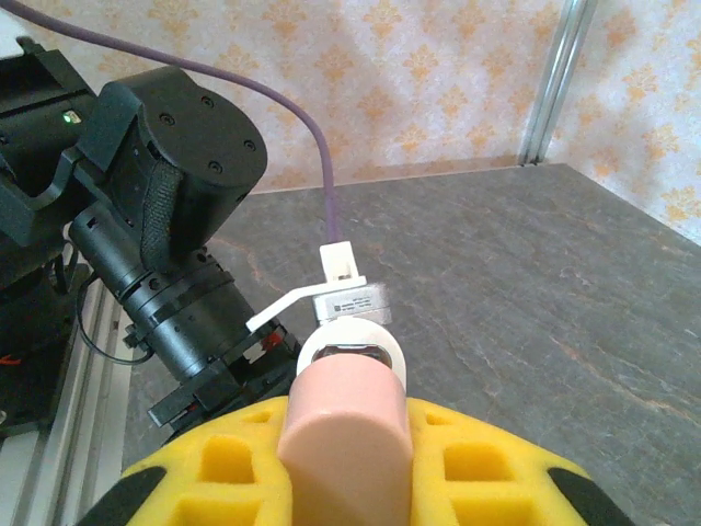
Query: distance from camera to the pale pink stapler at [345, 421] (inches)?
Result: 2.5 in from the camera.
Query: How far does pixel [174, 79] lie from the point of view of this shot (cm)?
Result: The depth is 19.0 cm.
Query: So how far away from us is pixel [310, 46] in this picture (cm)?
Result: I'd estimate 60.7 cm.
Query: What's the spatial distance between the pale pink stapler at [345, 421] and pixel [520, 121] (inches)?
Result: About 33.3 in apart.
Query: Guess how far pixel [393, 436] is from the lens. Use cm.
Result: Maybe 6.4 cm.
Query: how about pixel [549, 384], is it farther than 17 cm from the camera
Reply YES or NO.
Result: YES
